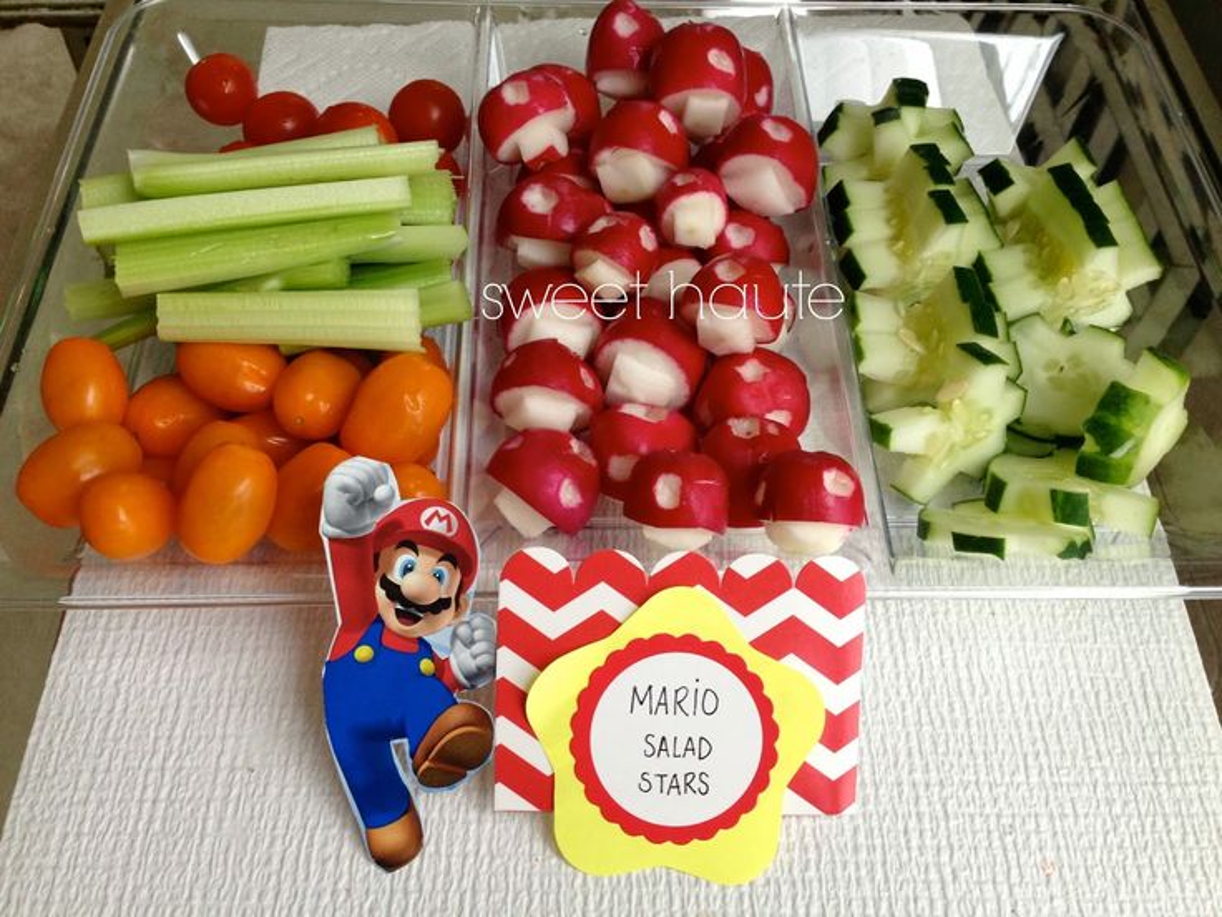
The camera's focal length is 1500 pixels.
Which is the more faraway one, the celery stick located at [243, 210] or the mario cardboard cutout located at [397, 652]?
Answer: the celery stick
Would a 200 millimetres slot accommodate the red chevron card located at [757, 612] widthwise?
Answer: yes
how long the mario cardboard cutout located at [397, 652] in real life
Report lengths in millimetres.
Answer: roughly 95 millimetres
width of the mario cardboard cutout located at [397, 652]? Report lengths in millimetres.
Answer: roughly 40 millimetres
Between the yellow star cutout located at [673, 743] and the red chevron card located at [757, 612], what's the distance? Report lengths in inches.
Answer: roughly 1.5 inches
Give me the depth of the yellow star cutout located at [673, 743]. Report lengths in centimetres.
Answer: roughly 35.8 centimetres
